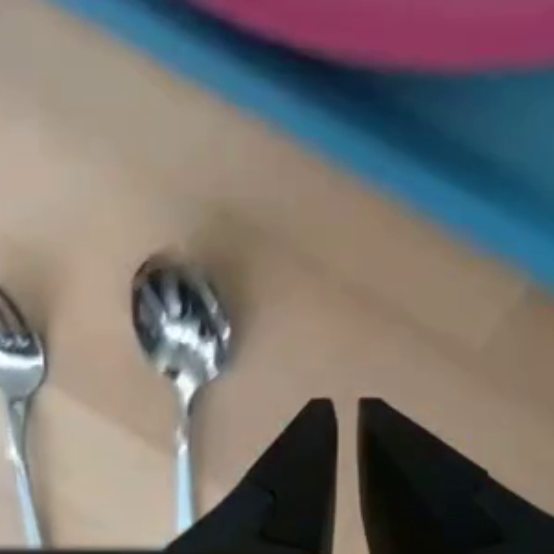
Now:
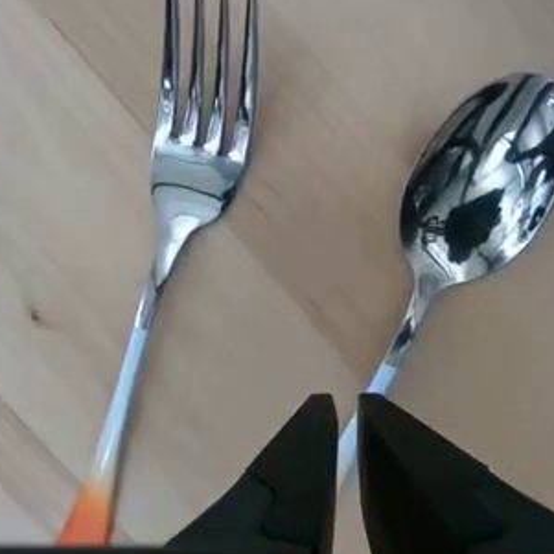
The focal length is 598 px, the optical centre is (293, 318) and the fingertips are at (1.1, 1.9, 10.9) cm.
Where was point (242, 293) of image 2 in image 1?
[78, 425]
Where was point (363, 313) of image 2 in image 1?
[156, 415]
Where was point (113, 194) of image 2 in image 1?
out of view
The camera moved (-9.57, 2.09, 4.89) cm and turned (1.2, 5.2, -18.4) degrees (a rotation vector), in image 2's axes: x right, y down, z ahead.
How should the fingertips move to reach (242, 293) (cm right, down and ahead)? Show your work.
Match in image 1: (78, 425)
Lens distortion: small
Corrected for the turn = (78, 425) rotated by (-1.2, -5.2, 18.4) degrees = (-12, 357)
Disparity in x = -12 - 242 = -254 px
Pixels from centre = -12 - 293 = -305 px
Depth = (focal length * move right - pixels from centre * move ahead) / disparity = (598 * (-9.57) - (-305) * 4.89) / (-254) = (-5722.86 - (-1491.45)) / (-254) = -4231.41 / (-254) = 16.7 cm
Right of the camera = (x - centre x) * depth / focal length = (242 - 293) * 16.7 / 598 = -1.4 cm
Down from the camera = (y - centre y) * depth / focal length = (293 - 318) * 16.7 / 598 = -0.7 cm
From the fingertips = (right, down, depth) - fingertips = (-1.4, -0.7, 16.7) - (1.1, 1.9, 10.9) = (-2.5, -2.6, 5.8) cm
Between the fingers? no
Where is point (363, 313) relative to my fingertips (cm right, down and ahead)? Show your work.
Match in image 1: (156, 415)
Lens distortion: small
Corrected for the turn = (156, 415) rotated by (-1.2, -5.2, 18.4) degrees = (71, 372)
Disparity in x = 71 - 363 = -292 px
Pixels from centre = 71 - 293 = -222 px
Depth = (focal length * move right - pixels from centre * move ahead) / disparity = (598 * (-9.57) - (-222) * 4.89) / (-292) = (-5722.86 - (-1085.58)) / (-292) = -4637.28 / (-292) = 15.9 cm
Right of the camera = (x - centre x) * depth / focal length = (363 - 293) * 15.9 / 598 = 1.9 cm
Down from the camera = (y - centre y) * depth / focal length = (313 - 318) * 15.9 / 598 = -0.1 cm
From the fingertips = (right, down, depth) - fingertips = (1.9, -0.1, 15.9) - (1.1, 1.9, 10.9) = (0.8, -2.0, 5.0) cm
Between the fingers? no
